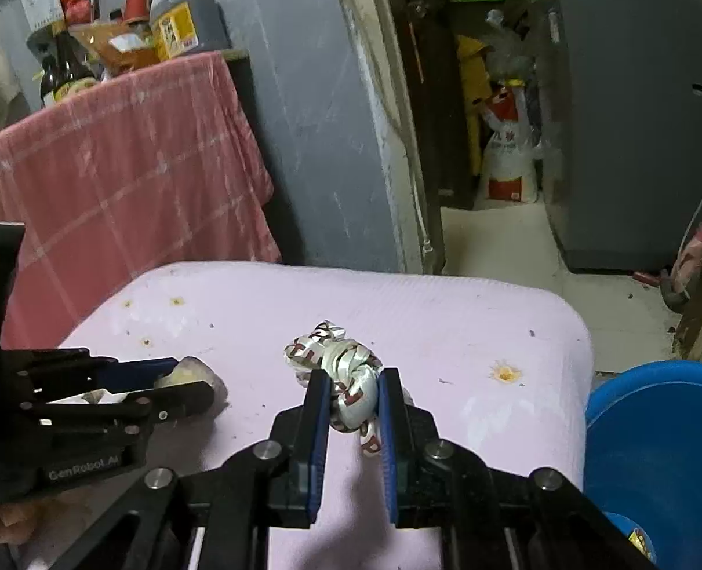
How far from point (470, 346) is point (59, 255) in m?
approx 0.421 m
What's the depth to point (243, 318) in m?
Maybe 0.264 m.
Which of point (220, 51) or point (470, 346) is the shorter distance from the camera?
Looks like point (470, 346).
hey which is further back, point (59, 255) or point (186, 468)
Farther: point (59, 255)
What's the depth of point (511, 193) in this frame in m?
Its depth is about 1.333 m.
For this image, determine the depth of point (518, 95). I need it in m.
Somewhere near 1.158 m.
